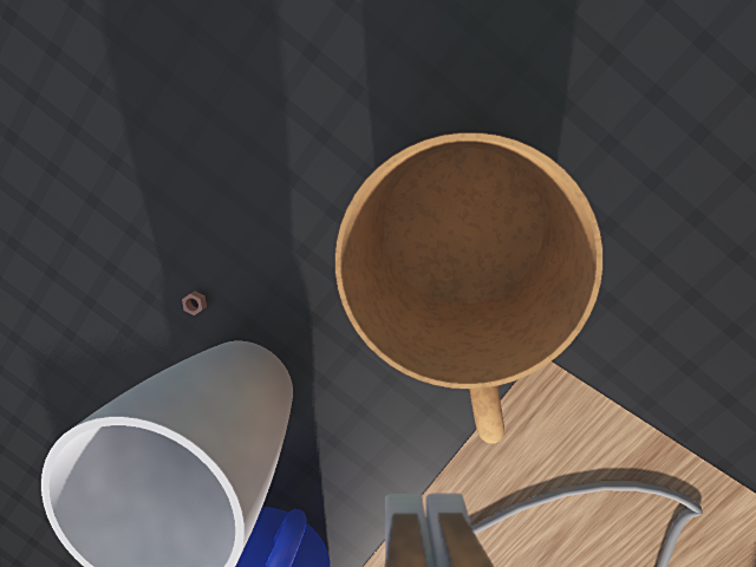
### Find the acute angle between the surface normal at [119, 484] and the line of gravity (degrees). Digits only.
84

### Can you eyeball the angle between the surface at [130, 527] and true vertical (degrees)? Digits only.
4

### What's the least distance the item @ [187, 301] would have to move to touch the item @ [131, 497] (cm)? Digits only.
1.8

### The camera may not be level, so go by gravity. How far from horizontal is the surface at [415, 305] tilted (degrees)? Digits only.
83

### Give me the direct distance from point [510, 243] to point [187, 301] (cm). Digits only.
15.5

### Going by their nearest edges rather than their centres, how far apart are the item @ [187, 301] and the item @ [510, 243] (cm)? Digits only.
9.2

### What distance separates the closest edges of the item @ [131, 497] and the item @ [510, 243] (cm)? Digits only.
6.0

